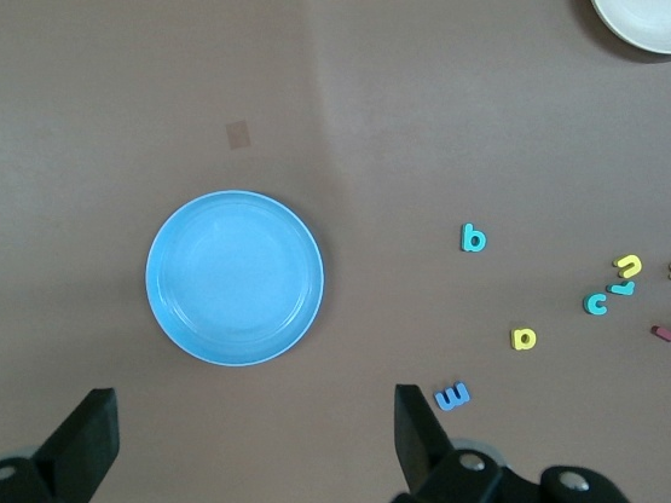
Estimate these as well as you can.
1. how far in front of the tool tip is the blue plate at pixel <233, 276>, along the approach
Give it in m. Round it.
0.37 m.
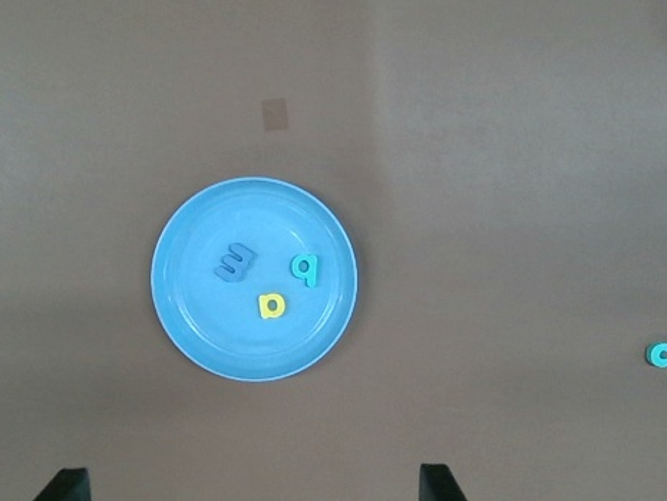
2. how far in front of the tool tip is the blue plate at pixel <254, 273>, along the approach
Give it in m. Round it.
0.39 m.
